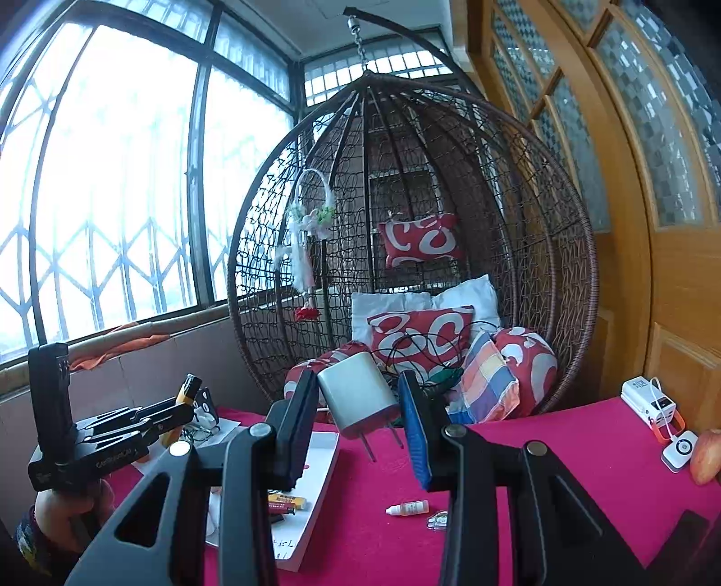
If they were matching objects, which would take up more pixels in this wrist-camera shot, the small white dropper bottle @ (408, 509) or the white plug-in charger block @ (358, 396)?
The white plug-in charger block
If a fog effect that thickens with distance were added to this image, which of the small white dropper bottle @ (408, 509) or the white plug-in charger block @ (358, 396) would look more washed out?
The small white dropper bottle
